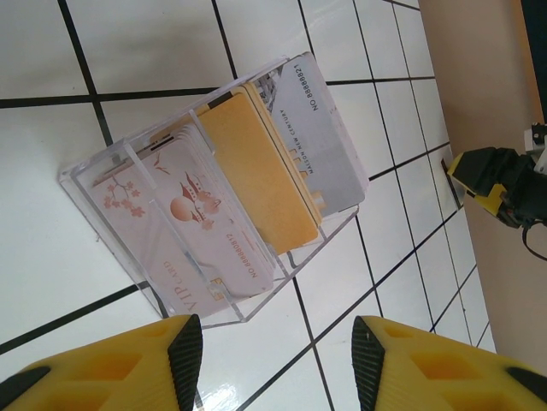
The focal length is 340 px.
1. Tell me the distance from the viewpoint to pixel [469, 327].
about 49.3 centimetres
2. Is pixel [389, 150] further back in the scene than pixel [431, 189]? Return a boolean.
false
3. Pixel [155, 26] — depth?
about 20.2 centimetres
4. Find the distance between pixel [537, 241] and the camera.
about 51.8 centimetres
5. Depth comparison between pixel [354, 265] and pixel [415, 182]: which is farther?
pixel [415, 182]
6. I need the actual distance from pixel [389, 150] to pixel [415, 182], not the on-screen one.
about 6.9 centimetres
